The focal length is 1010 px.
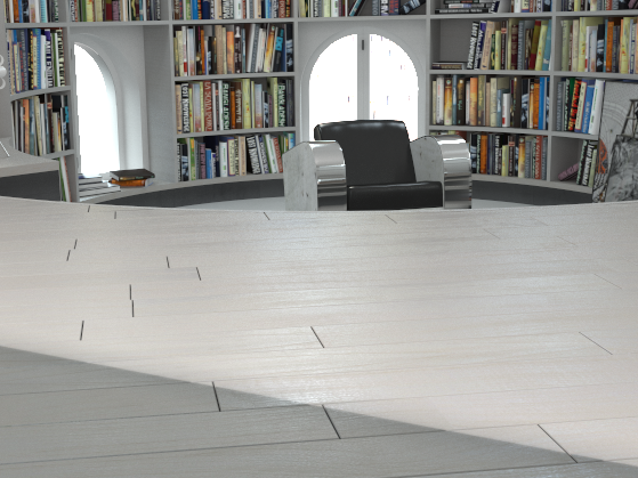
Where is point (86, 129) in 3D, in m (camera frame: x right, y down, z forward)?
(-6.36, -2.99, 27.28)

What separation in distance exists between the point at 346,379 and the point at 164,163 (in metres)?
5.58

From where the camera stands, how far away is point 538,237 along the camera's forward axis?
2663mm

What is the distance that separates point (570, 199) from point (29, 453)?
5.77 meters

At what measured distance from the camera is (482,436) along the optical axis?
141cm

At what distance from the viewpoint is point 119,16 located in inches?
258

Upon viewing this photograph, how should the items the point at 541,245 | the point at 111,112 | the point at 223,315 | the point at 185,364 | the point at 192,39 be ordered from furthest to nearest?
the point at 111,112, the point at 192,39, the point at 541,245, the point at 223,315, the point at 185,364

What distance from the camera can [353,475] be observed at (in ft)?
4.23

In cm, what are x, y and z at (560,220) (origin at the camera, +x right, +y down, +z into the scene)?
(68, -5, 288)

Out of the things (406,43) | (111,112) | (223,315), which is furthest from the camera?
(111,112)

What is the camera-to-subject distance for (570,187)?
671 cm

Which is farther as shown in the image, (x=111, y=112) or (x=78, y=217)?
(x=111, y=112)

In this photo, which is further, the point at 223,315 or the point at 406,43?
the point at 406,43

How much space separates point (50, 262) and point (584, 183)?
15.8 feet

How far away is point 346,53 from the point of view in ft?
105

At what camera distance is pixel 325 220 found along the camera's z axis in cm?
292

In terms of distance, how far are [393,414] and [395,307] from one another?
1.85 ft

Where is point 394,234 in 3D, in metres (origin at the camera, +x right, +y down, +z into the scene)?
(0.20, -0.01, 2.72)

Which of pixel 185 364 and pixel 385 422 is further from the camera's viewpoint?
pixel 185 364

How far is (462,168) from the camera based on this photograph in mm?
5179

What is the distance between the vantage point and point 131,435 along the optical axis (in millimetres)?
1412

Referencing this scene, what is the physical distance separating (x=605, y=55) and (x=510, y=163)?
1.00m

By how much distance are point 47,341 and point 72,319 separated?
14cm
